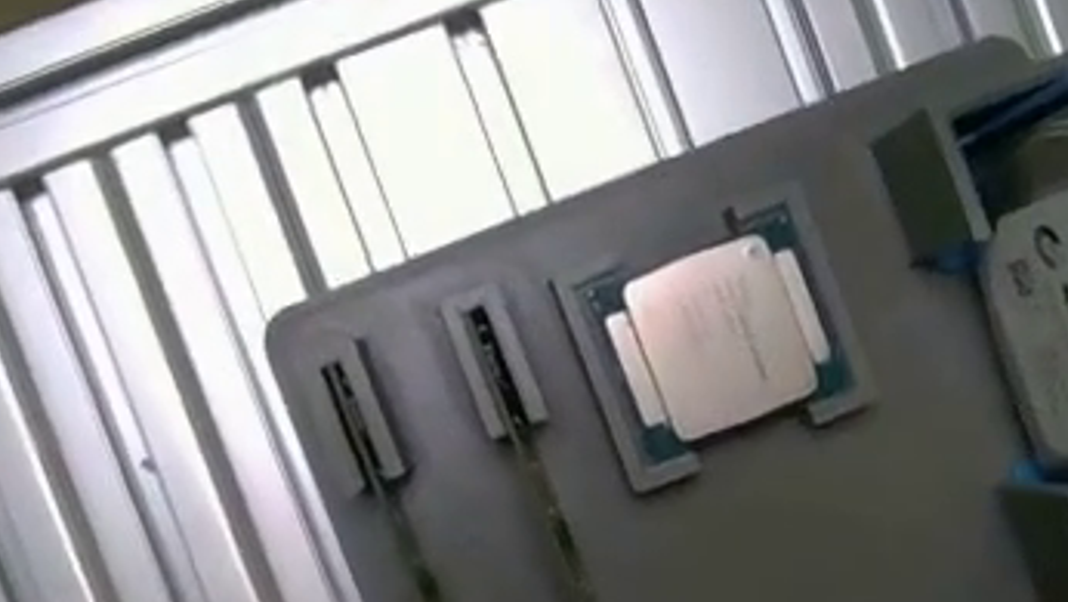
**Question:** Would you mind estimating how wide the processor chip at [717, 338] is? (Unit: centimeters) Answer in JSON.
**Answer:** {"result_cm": 4.9}

